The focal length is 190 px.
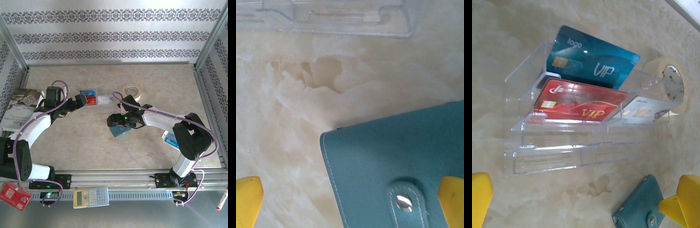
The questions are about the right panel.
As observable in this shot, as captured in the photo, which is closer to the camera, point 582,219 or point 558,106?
point 558,106

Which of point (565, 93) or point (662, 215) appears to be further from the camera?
point (662, 215)

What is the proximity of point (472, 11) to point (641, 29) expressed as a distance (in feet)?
1.026

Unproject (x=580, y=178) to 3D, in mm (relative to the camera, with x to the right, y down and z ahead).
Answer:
(-7, 86, 246)

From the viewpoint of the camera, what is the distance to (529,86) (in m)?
0.219

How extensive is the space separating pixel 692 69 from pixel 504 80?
1.686ft

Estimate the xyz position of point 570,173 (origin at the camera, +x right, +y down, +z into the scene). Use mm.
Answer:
(-20, 75, 237)

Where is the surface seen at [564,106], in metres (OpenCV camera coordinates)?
(-0.018, -0.006, 0.161)

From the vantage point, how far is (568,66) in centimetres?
14.6

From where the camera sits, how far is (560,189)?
22.6 centimetres

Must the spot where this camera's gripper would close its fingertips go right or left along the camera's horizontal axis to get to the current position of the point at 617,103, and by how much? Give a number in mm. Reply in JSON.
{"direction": "right", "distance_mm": 32}

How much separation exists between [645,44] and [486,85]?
32.4 centimetres

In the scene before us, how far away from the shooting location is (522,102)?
0.211 metres

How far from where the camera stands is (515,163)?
197mm

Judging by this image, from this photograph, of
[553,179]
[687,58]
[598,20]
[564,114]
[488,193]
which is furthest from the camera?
[687,58]

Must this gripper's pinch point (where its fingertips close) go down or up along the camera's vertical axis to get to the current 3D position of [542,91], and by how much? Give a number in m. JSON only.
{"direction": "up", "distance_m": 0.052}

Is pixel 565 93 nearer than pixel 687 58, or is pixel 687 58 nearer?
pixel 565 93

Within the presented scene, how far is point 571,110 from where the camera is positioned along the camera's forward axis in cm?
16.9

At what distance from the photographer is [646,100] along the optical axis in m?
0.203

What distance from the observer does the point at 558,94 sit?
0.145 m

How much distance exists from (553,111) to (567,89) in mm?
27

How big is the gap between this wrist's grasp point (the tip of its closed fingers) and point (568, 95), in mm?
77

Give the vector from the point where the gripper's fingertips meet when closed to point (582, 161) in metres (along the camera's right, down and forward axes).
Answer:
(-0.003, 0.029, 0.158)

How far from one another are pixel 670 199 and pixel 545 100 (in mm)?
271

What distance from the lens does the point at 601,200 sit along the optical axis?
0.864 ft

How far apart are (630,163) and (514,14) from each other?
271 millimetres

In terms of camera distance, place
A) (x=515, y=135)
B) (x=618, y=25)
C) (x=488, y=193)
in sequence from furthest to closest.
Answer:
(x=618, y=25)
(x=515, y=135)
(x=488, y=193)
